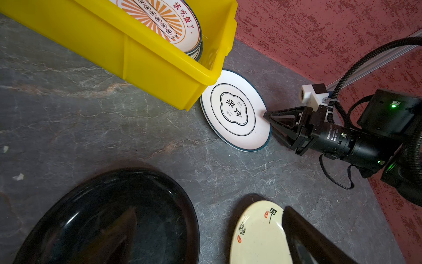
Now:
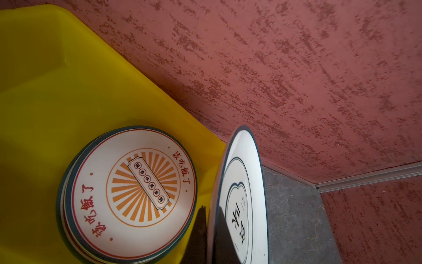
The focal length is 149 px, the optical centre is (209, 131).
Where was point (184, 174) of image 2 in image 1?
[187, 22]
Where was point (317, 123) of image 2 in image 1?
out of view
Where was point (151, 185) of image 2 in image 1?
[158, 19]
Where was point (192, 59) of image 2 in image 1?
out of view
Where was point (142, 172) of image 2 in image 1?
[147, 7]
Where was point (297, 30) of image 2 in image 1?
out of view
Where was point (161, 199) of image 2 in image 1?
[168, 31]
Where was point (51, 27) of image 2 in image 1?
out of view
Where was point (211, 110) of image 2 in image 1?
out of view
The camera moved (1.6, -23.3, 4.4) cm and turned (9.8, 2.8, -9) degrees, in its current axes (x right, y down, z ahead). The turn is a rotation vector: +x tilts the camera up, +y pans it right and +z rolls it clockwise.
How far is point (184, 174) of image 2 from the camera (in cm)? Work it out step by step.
Match in image 1: (187, 22)
Lens distortion: small, but non-square pixels can throw off triangulation
Depth by eye ≈ 28.0 cm
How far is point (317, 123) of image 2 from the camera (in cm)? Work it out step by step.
Match in image 1: out of view, so can't triangulate
Depth by eye ≈ 37.3 cm
